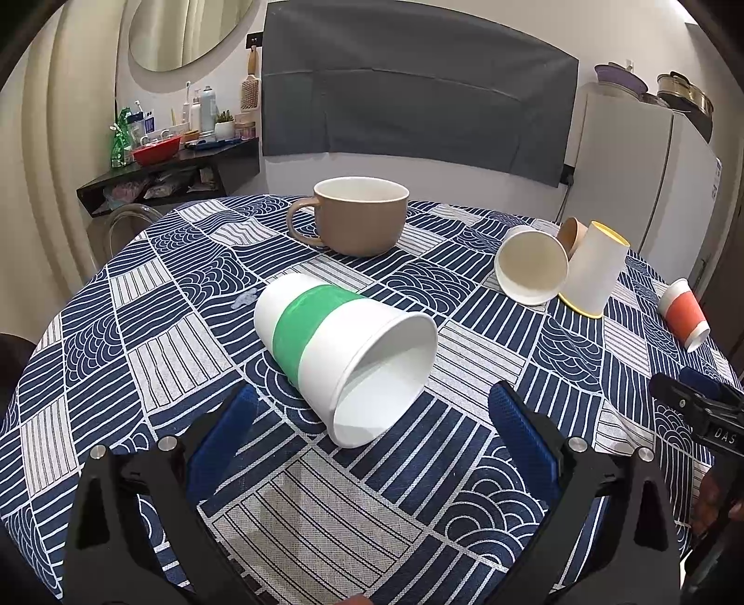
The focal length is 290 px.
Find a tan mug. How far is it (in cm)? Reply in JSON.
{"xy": [360, 213], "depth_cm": 25.1}
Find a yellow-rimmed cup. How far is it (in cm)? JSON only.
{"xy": [598, 261], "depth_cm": 22.7}
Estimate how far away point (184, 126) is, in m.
0.715
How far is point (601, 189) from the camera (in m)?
0.765
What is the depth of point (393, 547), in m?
0.097
